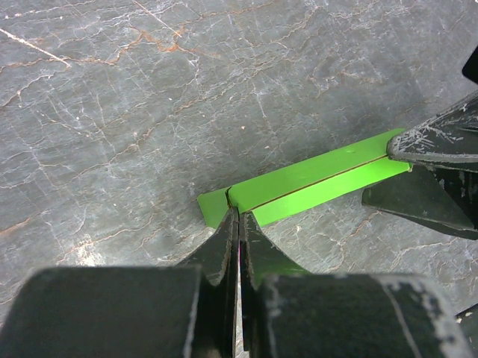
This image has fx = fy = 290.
[request] does the gripper's pointing line pass within 40mm of the green cardboard at pixel [278, 194]
[reply] yep
